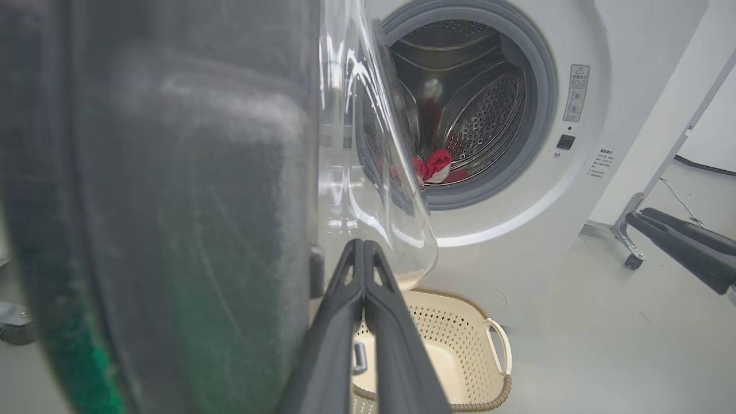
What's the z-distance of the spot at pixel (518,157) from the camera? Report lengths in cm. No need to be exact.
45 cm from the camera.
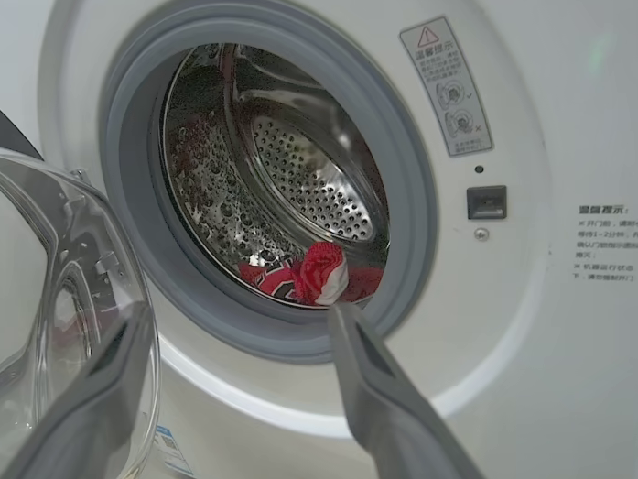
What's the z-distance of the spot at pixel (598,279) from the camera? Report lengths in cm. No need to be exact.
27 cm from the camera.
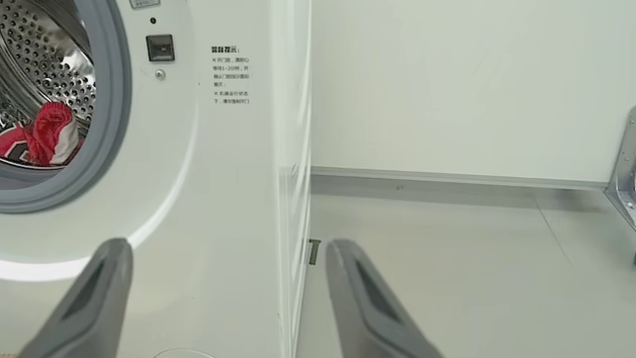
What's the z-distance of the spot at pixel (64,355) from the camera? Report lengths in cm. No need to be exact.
7 cm from the camera.
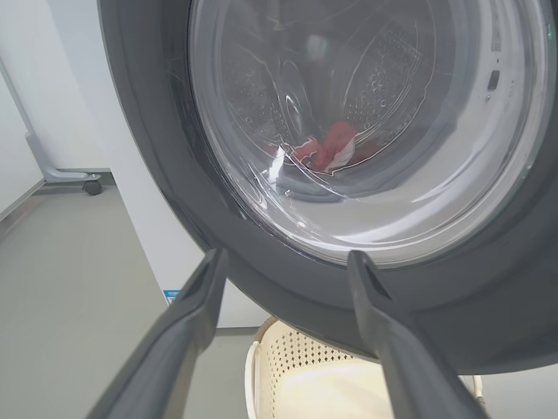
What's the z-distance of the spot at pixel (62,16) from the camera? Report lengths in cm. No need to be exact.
28 cm from the camera.
